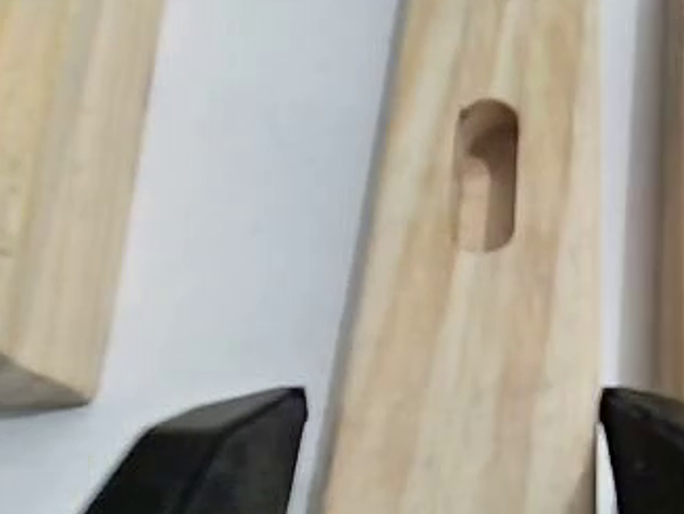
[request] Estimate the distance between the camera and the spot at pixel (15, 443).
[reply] 114 mm.
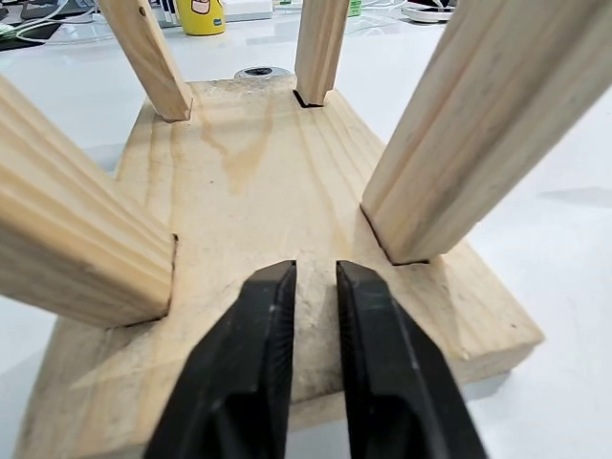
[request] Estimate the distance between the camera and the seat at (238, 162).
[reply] 157 mm.
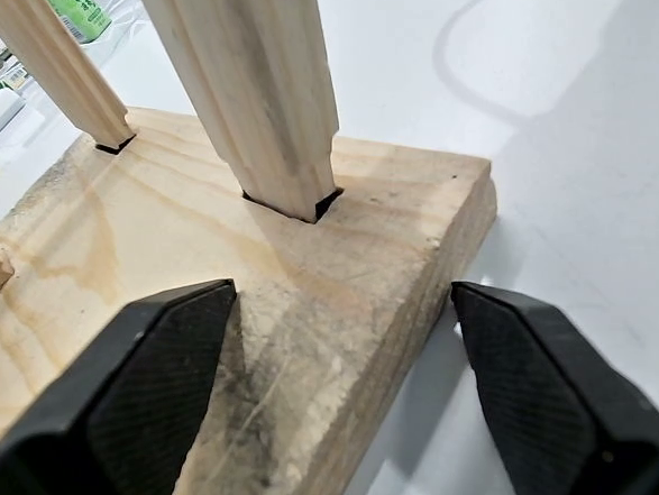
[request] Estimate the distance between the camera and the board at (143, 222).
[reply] 144 mm.
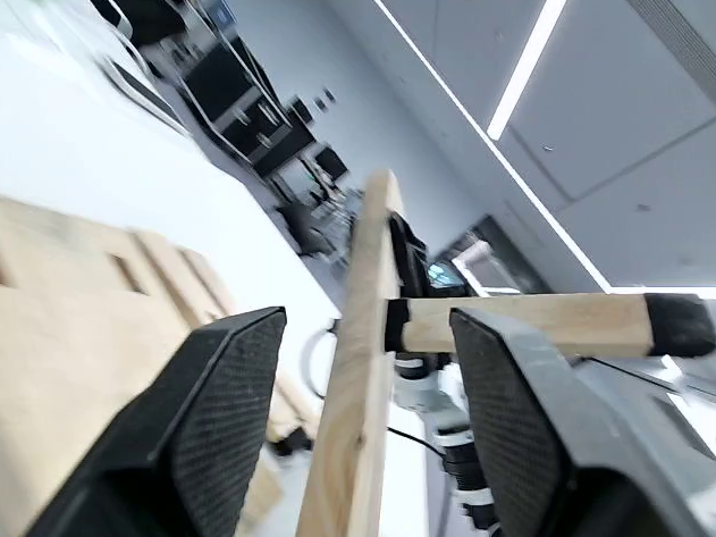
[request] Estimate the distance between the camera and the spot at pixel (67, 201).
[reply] 294 mm.
